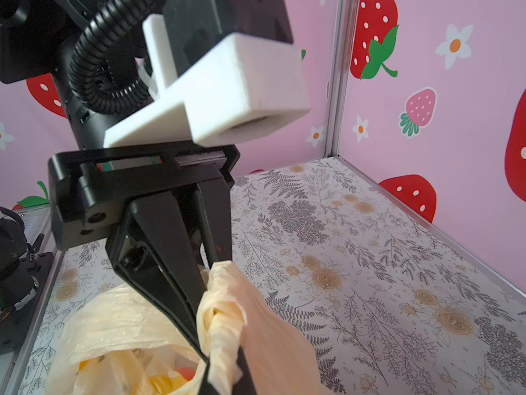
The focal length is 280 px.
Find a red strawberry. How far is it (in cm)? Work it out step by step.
Pixel: (411, 189)
Endpoints: (404, 203), (424, 178)
Apparent size = sqrt((424 - 404)^2 + (203 - 178)^2) = 32 px
Physical size ≈ 6.5 cm
Depth = focal length * physical size / apparent size = 280 * 6.5 / 32 = 56.9 cm
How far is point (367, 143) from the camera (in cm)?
70.6
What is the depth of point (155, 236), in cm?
12.2
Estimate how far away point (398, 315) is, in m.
0.398
